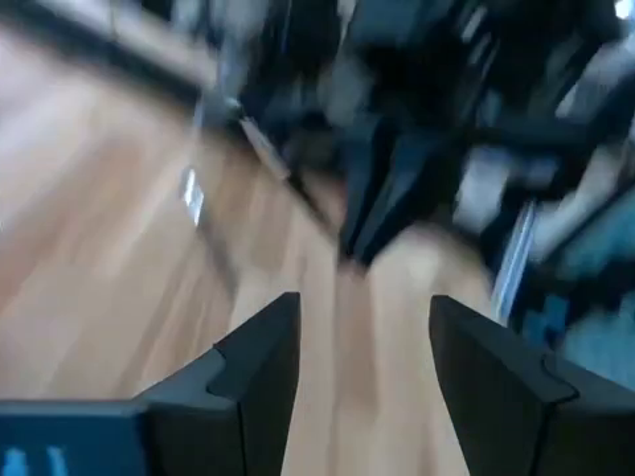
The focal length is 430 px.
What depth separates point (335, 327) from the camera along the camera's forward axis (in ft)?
1.155

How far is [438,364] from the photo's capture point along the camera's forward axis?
98mm

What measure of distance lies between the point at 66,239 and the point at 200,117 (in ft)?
0.762

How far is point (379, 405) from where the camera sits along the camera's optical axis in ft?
1.040

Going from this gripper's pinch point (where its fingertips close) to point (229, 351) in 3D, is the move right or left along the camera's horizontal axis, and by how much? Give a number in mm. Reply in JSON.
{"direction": "left", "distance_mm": 29}

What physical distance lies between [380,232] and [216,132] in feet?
1.014

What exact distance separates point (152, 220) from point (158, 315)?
0.090m

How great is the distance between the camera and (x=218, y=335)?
0.298 meters

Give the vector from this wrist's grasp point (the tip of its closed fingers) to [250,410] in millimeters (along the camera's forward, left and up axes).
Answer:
(-49, 24, -4)

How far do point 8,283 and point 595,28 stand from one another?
14.50 inches

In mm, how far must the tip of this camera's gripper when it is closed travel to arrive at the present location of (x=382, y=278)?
322

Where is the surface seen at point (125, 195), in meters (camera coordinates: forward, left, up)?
(0.348, 0.154, 0.034)

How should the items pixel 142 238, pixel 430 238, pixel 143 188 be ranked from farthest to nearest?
pixel 430 238
pixel 143 188
pixel 142 238

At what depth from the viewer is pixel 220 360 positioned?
6.9 cm

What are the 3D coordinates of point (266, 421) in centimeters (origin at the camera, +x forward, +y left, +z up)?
(6.9, 0.8, -3.0)

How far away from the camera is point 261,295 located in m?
0.340

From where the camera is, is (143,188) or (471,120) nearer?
(471,120)

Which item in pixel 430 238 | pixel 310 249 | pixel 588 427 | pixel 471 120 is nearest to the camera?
pixel 588 427

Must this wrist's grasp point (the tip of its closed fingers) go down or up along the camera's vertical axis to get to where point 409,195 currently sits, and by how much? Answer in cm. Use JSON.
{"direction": "up", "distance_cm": 4.3}

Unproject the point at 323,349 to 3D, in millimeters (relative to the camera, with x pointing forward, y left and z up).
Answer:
(331, -5, -86)

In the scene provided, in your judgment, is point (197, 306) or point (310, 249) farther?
point (310, 249)

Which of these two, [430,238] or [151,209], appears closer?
[151,209]

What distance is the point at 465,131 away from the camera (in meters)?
0.229

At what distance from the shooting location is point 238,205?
40.3cm

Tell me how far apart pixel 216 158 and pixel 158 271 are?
0.166m

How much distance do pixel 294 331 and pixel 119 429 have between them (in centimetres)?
5.5

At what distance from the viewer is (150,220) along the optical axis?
0.342 metres
